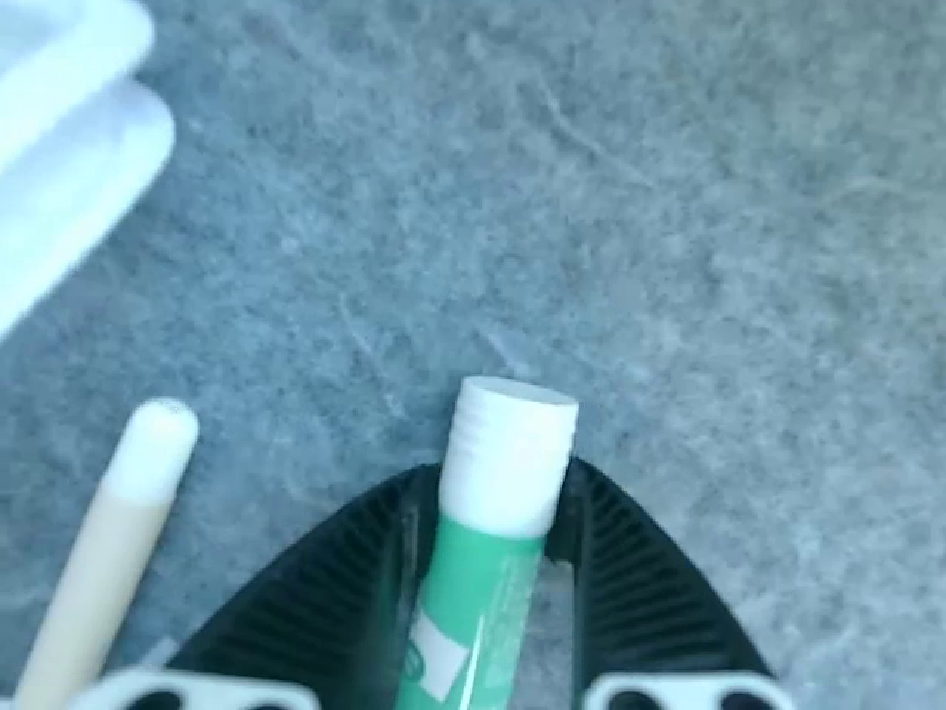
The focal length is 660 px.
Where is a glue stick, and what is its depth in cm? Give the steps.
Position in the image: (510, 429)
Opposite edges: (435, 540), (538, 561)
Apparent span = √((538 − 435)² + (561 − 540)²) = 105 px
Real span ≈ 1.7 cm
Distance from the camera = focal length × real span ÷ apparent span = 660 × 1.7 ÷ 105 = 10.7 cm
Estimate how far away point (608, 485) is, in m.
0.110
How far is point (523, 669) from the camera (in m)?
0.128
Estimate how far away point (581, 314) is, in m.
0.120
